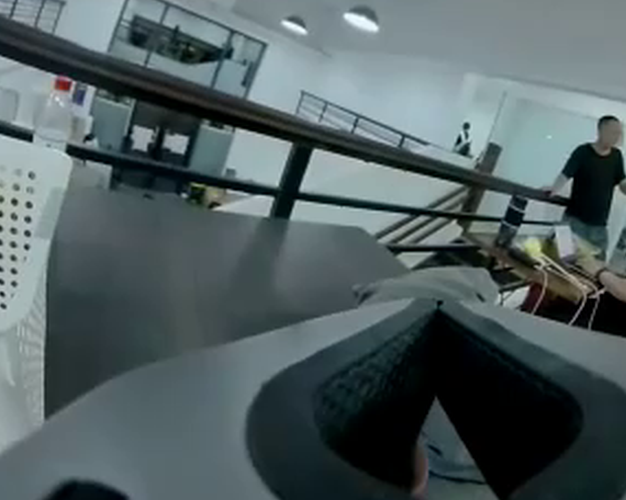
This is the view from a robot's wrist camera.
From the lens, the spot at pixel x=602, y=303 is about 46.7 inches away.
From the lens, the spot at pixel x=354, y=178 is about 118.9 inches away.
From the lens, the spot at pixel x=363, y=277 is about 32.6 inches away.
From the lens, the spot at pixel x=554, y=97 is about 162.6 inches away.
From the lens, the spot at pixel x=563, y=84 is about 103.1 inches away.
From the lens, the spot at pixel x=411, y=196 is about 132.9 inches away.
